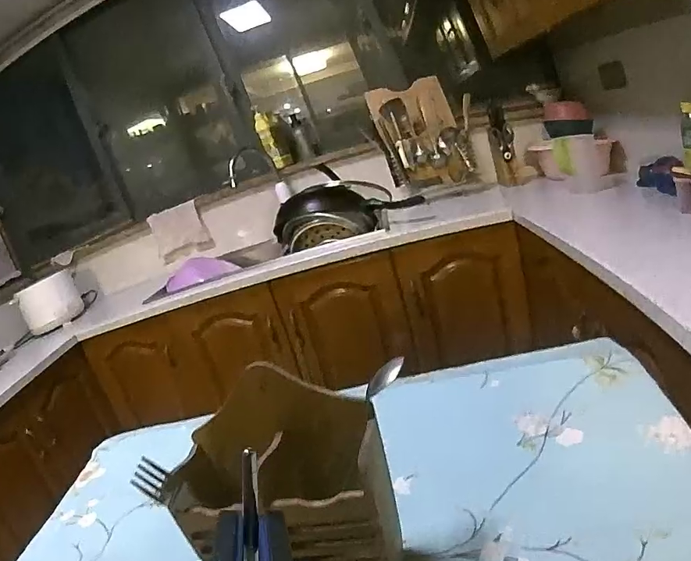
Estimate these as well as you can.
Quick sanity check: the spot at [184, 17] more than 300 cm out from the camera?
no

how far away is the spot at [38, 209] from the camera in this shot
206 cm

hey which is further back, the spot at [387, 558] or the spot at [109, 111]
the spot at [109, 111]

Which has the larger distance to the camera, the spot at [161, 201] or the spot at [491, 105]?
the spot at [161, 201]

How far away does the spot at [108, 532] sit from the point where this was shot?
45 cm

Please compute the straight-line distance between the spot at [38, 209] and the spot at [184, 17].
119 cm

